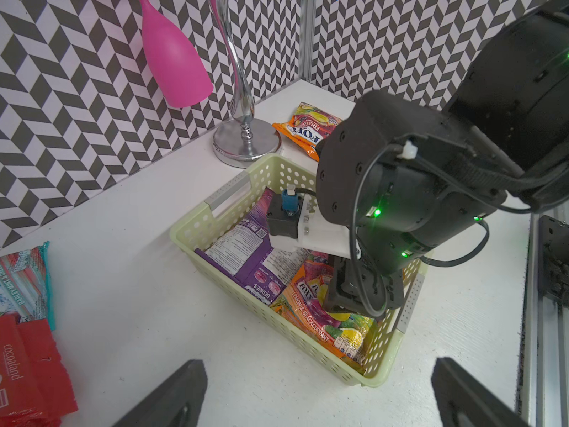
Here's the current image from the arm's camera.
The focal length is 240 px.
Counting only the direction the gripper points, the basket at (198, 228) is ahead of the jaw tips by 24 centimeters.
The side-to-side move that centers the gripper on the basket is 15 centimeters to the left.
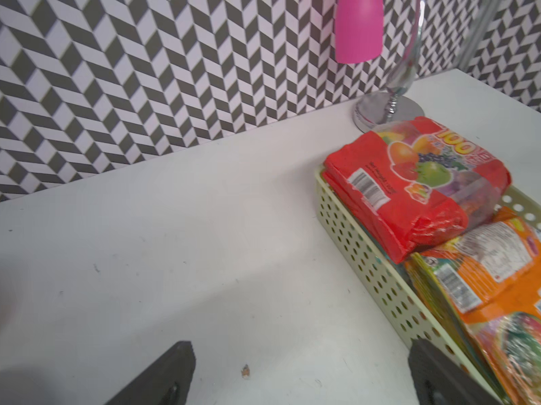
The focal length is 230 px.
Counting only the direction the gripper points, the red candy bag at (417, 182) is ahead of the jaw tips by 17 centimeters.
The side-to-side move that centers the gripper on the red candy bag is 14 centimeters to the right.
